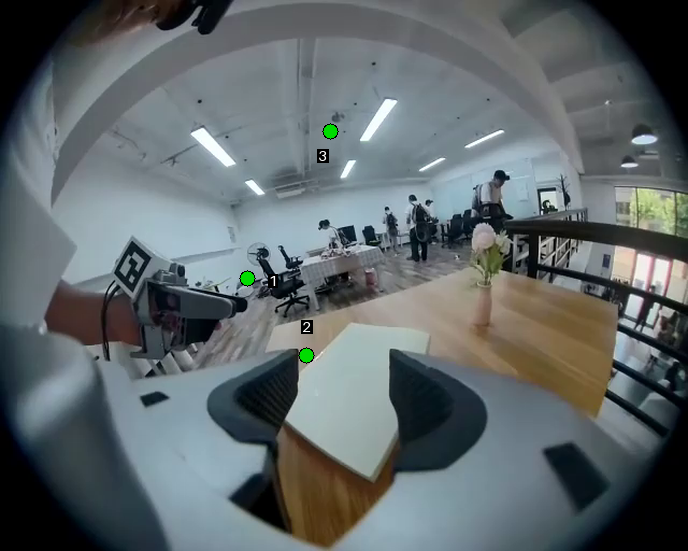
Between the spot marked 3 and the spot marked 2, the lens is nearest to the spot marked 2.
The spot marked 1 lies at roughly 17.3 feet from the camera.
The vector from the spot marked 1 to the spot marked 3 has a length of 16.8 feet.
